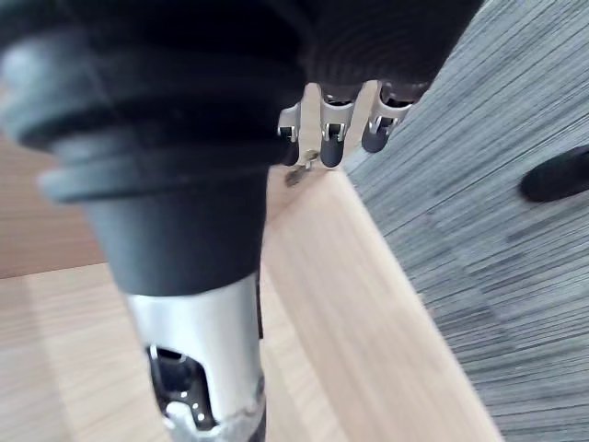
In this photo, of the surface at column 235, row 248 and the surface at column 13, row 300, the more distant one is the surface at column 13, row 300.
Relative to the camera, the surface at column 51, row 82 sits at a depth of 4.7 cm.
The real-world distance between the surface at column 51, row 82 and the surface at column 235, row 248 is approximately 4.5 cm.
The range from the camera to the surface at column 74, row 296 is 52.2 cm.
